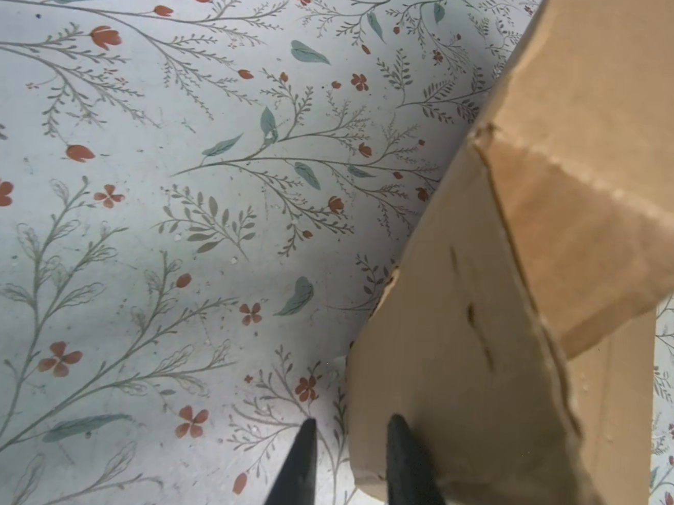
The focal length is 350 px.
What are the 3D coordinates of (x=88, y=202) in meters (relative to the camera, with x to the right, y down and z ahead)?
(-0.125, -0.024, 0.180)

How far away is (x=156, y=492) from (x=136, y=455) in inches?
0.68

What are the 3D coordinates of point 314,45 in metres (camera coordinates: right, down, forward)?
(-0.018, -0.154, 0.270)

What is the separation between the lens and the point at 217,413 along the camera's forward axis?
176 millimetres

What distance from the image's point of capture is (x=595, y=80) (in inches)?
2.89

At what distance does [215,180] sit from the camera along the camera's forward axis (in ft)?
0.685

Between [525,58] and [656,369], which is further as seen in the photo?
[656,369]

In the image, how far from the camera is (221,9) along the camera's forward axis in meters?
0.246

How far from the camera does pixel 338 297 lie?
217 millimetres

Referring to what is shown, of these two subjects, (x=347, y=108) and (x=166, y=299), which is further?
(x=347, y=108)

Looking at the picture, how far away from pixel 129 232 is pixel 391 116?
0.673 ft

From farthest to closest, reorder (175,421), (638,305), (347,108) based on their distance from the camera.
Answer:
(347,108) > (175,421) > (638,305)

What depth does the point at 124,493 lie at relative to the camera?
0.509 feet

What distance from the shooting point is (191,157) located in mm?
207

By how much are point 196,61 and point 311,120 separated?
81 mm

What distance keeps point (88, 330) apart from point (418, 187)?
0.224 m

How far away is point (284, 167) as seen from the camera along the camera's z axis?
0.229m

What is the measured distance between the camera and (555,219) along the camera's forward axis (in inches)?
2.64

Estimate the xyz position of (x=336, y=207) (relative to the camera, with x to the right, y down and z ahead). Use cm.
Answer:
(0.0, -2.9, 23.6)

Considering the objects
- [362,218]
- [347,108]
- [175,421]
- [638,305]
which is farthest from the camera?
[347,108]

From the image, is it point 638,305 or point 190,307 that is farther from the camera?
point 190,307

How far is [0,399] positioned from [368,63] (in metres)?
0.297

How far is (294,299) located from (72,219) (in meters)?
0.117
